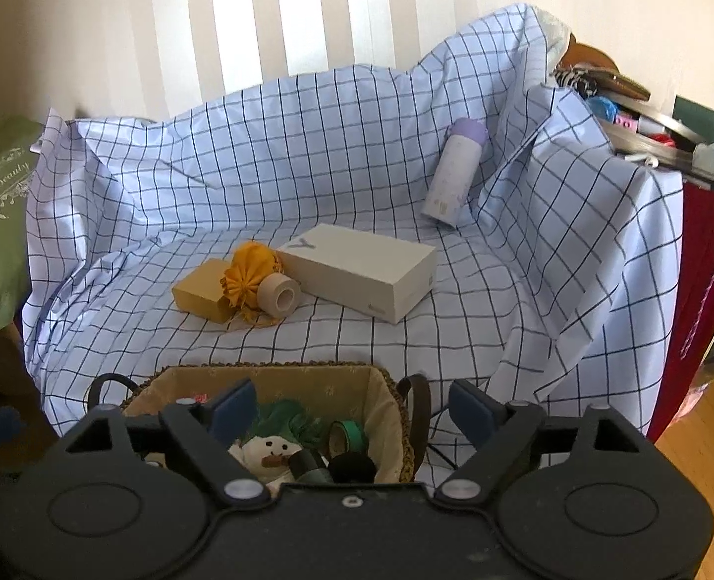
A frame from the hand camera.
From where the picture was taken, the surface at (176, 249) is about 59.9 centimeters away.
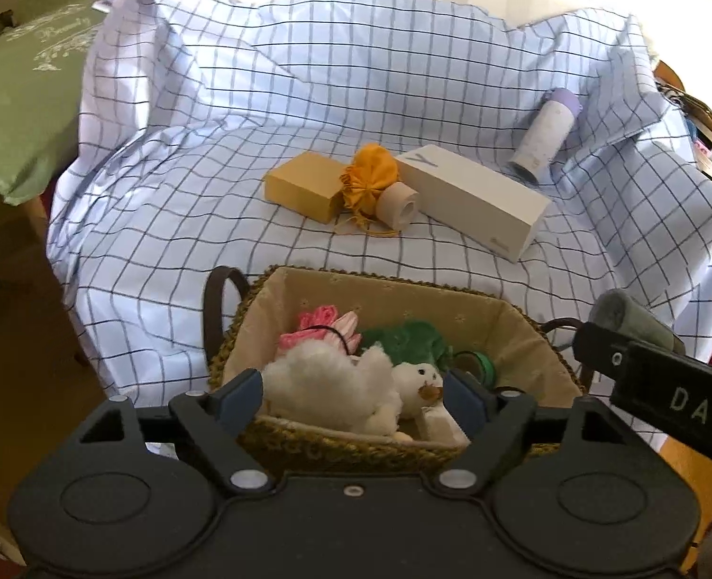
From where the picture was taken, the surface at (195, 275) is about 30.5 centimeters away.
